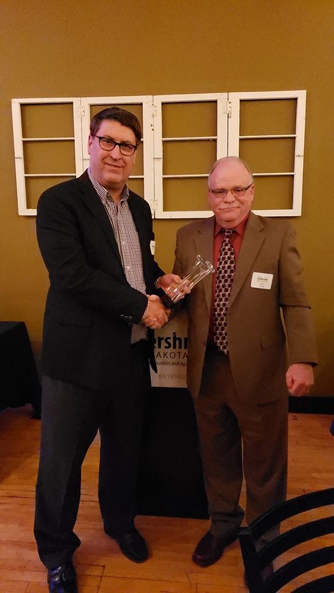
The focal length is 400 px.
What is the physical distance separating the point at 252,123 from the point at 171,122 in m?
0.58

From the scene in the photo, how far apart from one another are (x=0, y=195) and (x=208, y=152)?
5.44 ft

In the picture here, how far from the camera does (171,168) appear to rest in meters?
3.01

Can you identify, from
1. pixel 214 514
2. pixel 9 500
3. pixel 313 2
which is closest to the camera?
pixel 214 514

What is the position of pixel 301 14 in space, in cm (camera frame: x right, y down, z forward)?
(91, -192, 273)

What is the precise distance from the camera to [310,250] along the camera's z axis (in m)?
3.02

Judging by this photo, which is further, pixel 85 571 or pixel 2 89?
pixel 2 89

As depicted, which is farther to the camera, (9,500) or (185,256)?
(9,500)

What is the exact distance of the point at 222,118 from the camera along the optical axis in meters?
2.86

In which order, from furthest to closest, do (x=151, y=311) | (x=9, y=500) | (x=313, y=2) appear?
(x=313, y=2), (x=9, y=500), (x=151, y=311)

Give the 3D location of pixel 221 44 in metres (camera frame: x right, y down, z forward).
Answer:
(0.38, -1.77, 2.81)

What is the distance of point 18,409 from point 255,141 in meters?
2.80

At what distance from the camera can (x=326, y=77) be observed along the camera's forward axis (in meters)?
2.79

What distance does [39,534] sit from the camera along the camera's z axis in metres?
1.56

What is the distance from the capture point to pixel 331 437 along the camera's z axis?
2762 mm

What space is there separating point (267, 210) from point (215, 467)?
1.91 metres

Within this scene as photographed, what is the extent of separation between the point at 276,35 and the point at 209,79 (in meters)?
0.53

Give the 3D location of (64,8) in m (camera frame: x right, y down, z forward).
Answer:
(-0.74, -2.06, 2.87)

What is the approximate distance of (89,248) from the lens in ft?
4.67

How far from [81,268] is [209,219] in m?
0.57

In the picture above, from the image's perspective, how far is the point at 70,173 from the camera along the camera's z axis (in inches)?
121

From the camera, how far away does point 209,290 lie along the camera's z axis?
151 cm

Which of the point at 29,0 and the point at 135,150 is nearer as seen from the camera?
the point at 135,150
